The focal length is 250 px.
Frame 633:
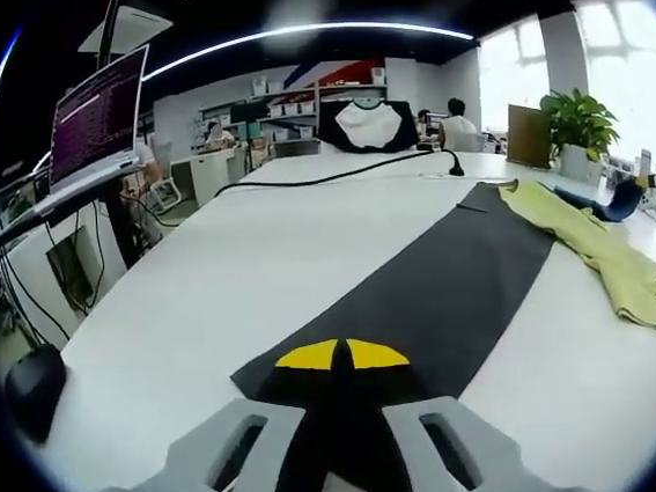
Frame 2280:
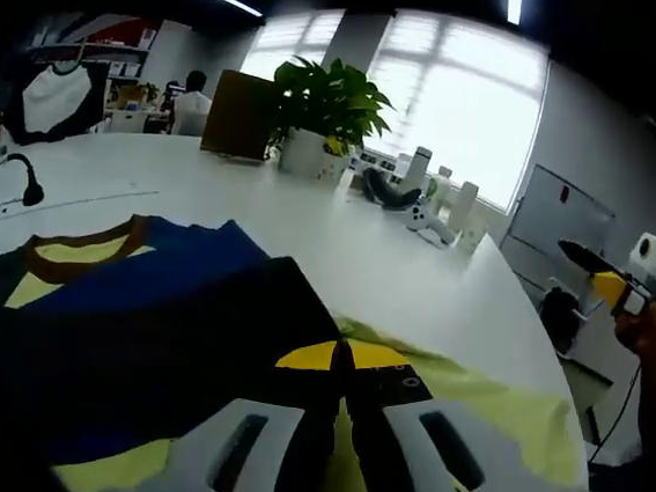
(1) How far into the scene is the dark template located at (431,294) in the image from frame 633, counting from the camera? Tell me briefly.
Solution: It's 15.2 cm away.
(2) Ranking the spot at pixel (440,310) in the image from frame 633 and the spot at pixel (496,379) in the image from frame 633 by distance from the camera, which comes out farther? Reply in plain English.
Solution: The spot at pixel (440,310) in the image from frame 633, I'd say.
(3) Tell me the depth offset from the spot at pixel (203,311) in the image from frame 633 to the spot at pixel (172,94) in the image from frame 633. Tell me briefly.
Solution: Estimated 415.7 cm.
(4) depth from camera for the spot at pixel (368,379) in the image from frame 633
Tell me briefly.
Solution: 7.7 cm from the camera.
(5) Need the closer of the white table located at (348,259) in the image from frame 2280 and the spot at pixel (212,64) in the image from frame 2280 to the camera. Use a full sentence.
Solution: It looks like the white table located at (348,259) in the image from frame 2280 is nearer.
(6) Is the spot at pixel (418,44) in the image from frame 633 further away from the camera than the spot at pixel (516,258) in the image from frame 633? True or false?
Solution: True
